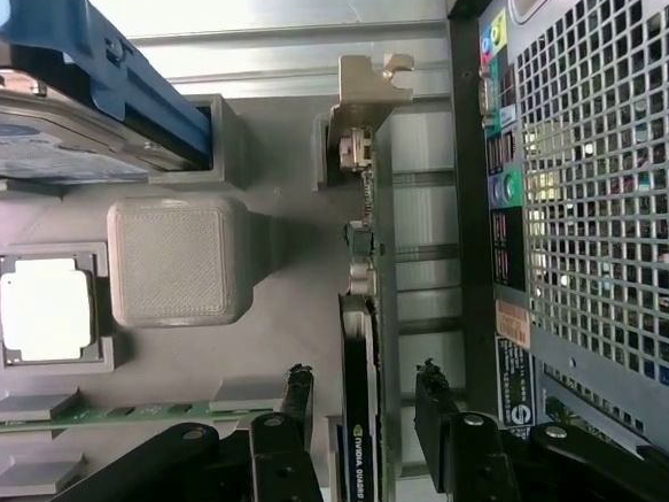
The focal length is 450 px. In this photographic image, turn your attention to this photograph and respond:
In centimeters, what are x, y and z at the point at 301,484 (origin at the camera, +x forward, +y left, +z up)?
(7.9, 0.6, -4.1)

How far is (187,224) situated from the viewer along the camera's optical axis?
0.316ft

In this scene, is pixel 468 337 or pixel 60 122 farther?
pixel 468 337

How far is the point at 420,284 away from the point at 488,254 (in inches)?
1.57

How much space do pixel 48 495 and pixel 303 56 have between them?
25.2 centimetres

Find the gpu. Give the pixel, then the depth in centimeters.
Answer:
(366, 299), 16.7 centimeters

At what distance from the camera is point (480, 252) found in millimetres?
225

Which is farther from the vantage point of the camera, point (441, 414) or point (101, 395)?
point (101, 395)

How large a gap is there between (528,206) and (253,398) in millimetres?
153

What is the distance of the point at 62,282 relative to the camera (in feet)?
0.725

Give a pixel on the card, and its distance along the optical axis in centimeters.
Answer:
[364, 393], 16.4 centimeters

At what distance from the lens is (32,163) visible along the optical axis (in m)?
0.171

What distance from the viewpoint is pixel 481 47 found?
0.218 meters

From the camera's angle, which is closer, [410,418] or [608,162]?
[608,162]

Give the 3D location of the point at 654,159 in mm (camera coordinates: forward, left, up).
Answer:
(109, -79, 23)

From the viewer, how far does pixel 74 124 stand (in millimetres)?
120

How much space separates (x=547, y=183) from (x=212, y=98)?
141 mm

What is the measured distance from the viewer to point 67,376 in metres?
0.236

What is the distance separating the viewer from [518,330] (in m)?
0.199
